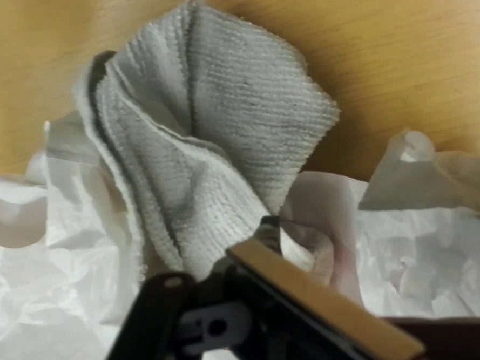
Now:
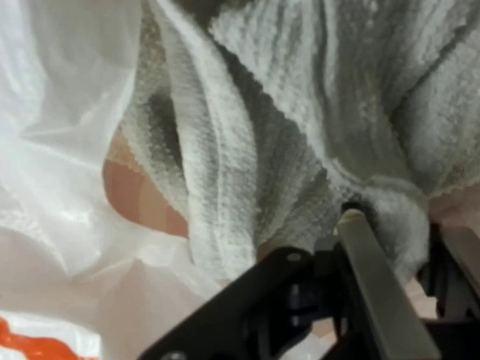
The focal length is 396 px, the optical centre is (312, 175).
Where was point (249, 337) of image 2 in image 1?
on the gripper
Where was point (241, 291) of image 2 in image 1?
on the gripper
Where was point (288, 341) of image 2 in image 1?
on the gripper
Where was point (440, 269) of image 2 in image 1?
on the gripper
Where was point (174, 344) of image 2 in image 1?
on the gripper
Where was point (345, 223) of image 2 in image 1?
on the gripper
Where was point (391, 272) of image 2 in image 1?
on the gripper
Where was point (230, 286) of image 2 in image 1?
on the gripper
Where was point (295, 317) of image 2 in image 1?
on the gripper
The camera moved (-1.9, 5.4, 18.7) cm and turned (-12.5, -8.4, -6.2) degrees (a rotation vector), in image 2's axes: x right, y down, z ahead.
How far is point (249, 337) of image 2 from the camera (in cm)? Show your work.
In image 1: it moves with the camera, so can't triangulate
Estimated depth ≈ 9.0 cm
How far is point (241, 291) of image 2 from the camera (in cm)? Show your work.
In image 1: it moves with the camera, so can't triangulate
Estimated depth ≈ 10.0 cm
